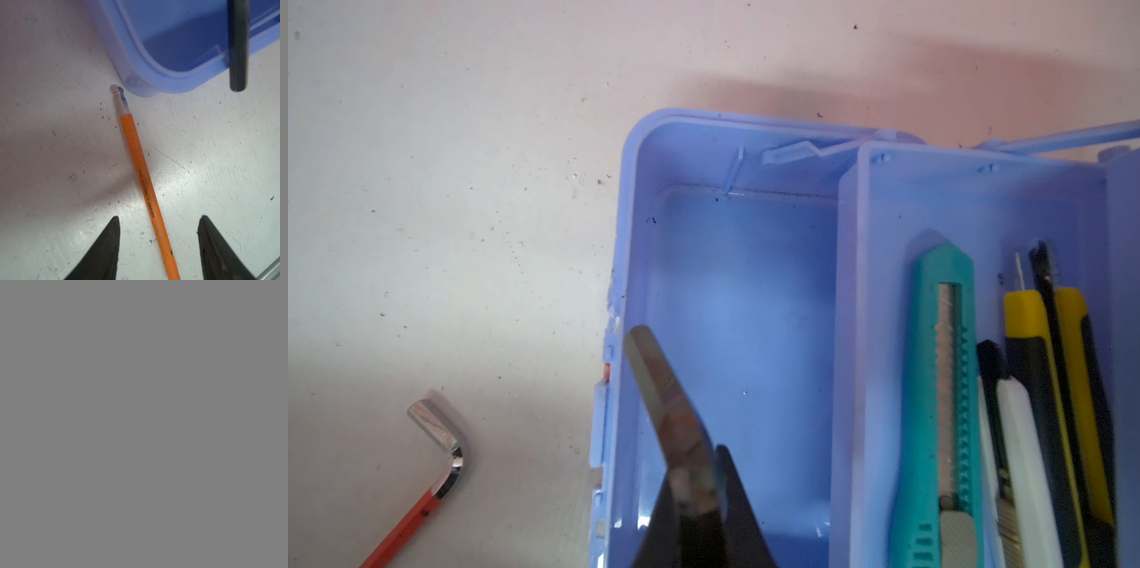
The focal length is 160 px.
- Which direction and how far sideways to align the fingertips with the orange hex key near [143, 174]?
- Left by 0.011 metres
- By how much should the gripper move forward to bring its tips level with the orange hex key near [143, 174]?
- Roughly 0.047 metres
